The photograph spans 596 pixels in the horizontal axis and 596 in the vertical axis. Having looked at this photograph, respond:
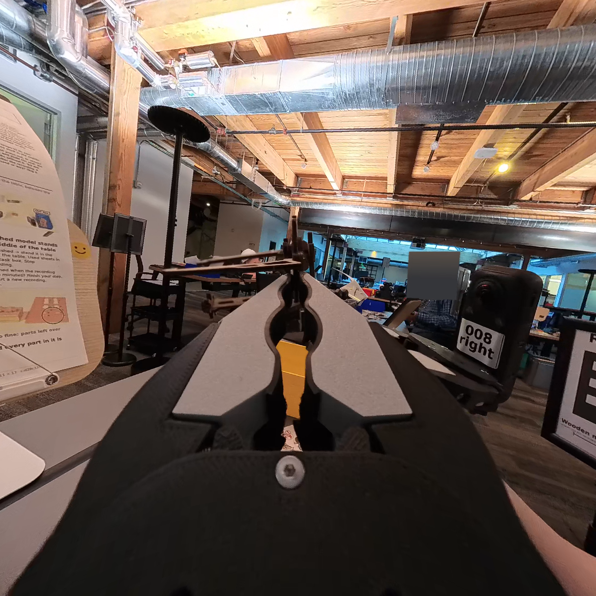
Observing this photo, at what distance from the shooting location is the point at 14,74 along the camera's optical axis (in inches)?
101.77

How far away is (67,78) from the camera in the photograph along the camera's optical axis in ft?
9.415

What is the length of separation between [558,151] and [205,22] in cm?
501.0

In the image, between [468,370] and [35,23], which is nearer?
[468,370]

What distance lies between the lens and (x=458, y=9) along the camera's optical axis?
2.160m

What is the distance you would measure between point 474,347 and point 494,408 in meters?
0.052

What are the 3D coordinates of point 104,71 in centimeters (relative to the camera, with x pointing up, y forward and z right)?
(223.2, 246.5, -190.8)

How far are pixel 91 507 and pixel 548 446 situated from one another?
118.08 inches

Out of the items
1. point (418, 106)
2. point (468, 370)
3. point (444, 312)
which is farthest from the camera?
point (418, 106)

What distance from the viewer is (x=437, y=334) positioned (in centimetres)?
184.9

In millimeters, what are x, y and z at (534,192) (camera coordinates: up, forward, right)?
(1838, 4361, 4117)

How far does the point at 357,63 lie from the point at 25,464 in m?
2.829

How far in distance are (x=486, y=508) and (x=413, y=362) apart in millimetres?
37

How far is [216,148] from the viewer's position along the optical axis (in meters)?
4.094

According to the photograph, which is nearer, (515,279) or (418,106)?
(515,279)

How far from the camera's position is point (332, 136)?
176.07 inches

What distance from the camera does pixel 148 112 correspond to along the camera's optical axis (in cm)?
168.3

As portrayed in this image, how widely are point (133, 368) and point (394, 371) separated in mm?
2302

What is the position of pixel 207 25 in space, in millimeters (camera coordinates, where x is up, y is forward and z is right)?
(2263, 2077, -754)

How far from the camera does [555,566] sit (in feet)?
0.386

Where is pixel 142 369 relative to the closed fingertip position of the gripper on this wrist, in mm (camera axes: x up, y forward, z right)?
(-566, 1767, -1190)

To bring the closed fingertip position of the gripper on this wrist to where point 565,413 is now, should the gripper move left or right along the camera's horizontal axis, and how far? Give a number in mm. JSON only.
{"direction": "right", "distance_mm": 633}

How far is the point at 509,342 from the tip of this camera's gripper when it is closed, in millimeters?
173

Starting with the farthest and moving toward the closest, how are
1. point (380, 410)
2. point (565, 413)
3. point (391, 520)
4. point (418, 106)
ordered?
point (418, 106), point (565, 413), point (380, 410), point (391, 520)

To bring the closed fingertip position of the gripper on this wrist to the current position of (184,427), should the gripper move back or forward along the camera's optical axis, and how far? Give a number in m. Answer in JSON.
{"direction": "back", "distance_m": 0.091}

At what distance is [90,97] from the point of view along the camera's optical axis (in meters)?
3.180

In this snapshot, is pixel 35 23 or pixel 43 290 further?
pixel 35 23
